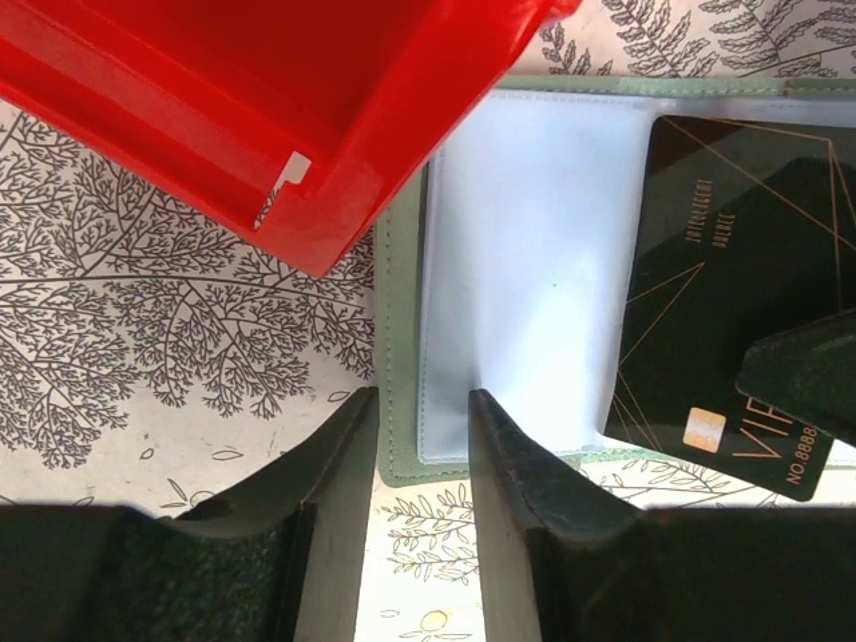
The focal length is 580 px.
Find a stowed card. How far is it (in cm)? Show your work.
Pixel: (781, 203)
Endpoints: (688, 459), (801, 126)
Apparent size = √((801 − 688)² + (459 − 126)²) = 352 px
Physical size ≈ 8.7 cm
Depth = focal length × physical size / apparent size = 580 × 8.7 / 352 = 14.3 cm
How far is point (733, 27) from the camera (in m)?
0.139
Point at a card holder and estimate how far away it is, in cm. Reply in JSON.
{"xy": [526, 197], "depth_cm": 13.6}
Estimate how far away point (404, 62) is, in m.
0.076
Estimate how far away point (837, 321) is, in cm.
11.9
